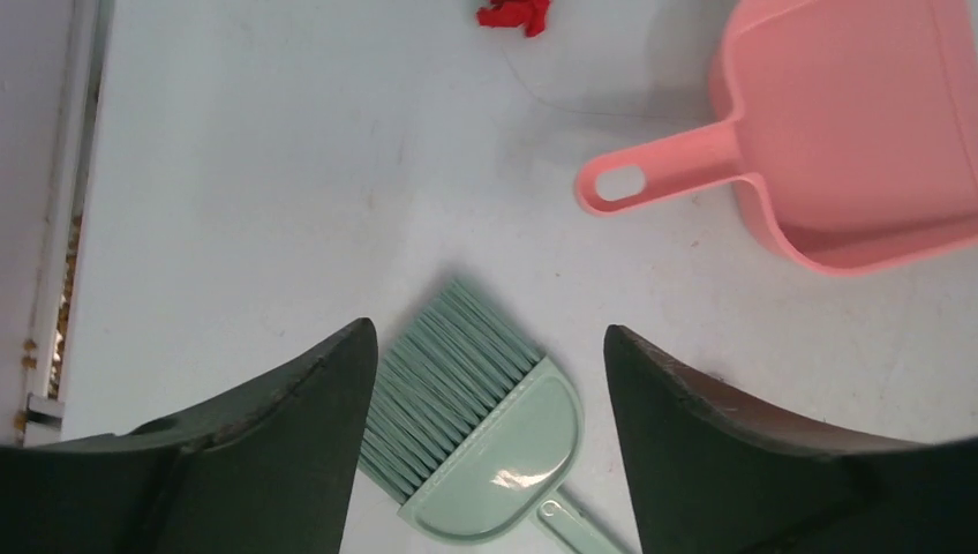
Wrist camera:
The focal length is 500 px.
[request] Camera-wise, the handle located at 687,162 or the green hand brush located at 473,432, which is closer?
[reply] handle
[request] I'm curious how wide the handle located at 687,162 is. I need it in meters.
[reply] 0.025
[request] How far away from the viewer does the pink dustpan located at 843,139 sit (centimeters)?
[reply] 24.2
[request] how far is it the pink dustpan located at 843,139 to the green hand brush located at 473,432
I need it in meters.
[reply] 0.240
